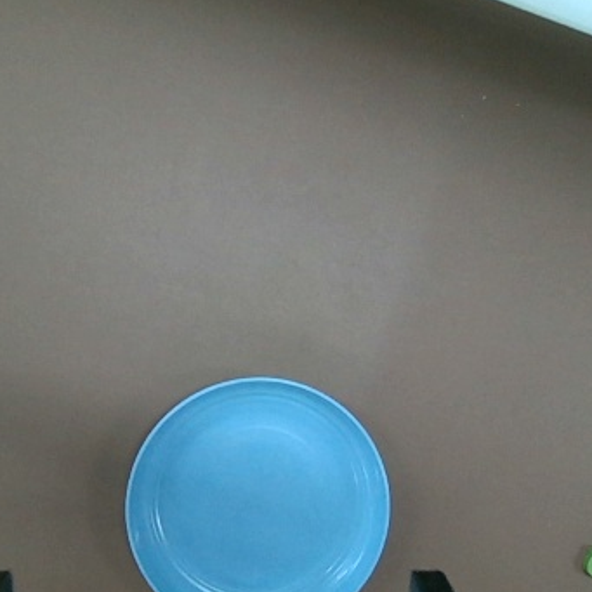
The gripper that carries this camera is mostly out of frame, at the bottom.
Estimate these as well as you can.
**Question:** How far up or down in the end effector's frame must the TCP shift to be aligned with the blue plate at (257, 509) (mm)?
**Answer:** 108 millimeters down

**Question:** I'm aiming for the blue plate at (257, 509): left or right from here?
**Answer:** right

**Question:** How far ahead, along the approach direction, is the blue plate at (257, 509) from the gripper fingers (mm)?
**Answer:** 349 millimeters

